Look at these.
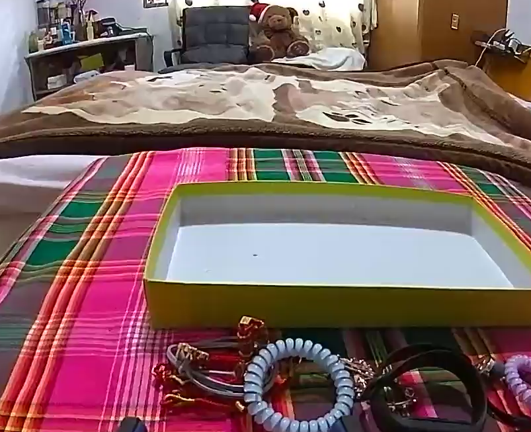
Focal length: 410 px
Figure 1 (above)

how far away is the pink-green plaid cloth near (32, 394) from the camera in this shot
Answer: 17.5 cm
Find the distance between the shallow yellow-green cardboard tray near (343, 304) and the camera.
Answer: 22.4 cm
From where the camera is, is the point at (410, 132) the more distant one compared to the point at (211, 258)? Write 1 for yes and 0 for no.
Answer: 1
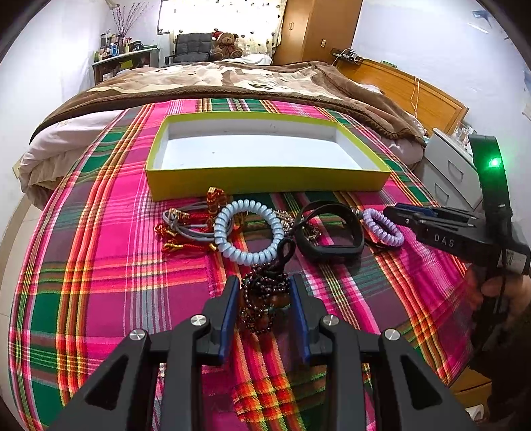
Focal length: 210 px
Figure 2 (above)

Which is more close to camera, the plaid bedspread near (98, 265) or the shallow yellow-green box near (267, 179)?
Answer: The plaid bedspread
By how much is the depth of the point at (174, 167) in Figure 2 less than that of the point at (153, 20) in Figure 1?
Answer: 228.9 cm
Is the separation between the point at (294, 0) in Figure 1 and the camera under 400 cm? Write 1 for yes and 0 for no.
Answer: 1
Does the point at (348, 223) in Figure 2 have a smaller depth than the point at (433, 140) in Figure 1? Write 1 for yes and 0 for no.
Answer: 1
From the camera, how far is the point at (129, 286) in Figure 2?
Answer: 11.6 cm
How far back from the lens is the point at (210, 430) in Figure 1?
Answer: 16.6 cm
